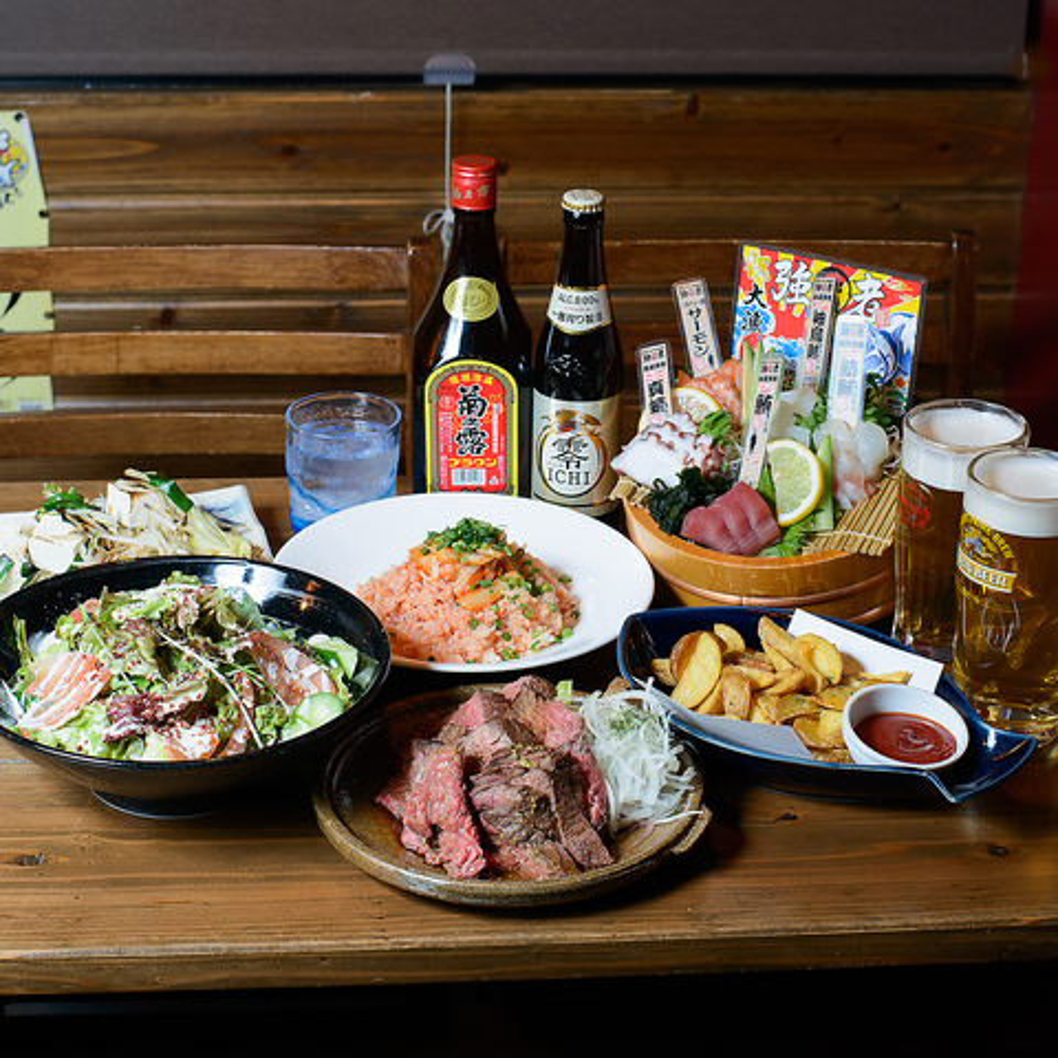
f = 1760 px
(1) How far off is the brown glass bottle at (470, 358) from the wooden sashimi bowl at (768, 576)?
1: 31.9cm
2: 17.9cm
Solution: 1: 31.9cm
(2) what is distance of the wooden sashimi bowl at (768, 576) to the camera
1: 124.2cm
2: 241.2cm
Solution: 1: 124.2cm
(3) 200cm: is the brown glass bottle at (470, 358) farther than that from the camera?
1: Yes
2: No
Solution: 2: No
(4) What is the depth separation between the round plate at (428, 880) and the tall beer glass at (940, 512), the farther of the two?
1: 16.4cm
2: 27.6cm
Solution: 1: 16.4cm
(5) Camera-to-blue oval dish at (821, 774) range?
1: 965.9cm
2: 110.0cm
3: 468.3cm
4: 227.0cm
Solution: 2: 110.0cm
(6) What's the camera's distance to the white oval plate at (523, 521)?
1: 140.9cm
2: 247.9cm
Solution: 1: 140.9cm
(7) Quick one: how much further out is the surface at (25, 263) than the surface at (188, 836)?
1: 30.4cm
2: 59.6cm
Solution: 2: 59.6cm
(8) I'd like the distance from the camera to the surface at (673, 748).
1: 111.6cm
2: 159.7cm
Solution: 1: 111.6cm
